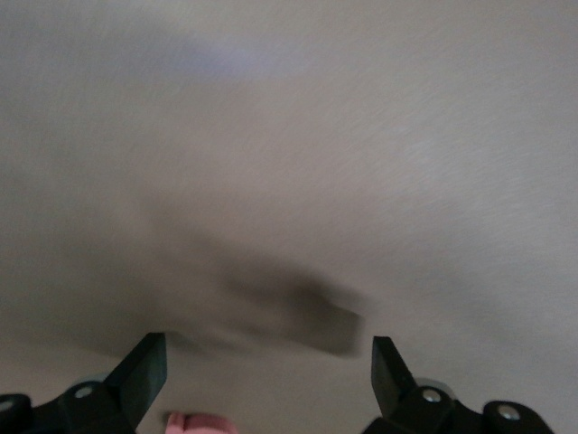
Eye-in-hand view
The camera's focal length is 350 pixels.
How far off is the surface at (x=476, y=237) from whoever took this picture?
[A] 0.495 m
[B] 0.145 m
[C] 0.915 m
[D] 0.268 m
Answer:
B
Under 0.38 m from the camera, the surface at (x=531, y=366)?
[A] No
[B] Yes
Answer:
B
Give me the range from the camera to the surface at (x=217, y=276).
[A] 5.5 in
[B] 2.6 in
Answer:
A
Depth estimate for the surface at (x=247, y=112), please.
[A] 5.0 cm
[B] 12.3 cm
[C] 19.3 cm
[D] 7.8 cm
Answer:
B
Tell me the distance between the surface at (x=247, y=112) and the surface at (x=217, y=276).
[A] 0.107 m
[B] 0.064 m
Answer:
B
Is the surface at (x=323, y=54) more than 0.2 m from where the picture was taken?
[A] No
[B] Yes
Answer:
A
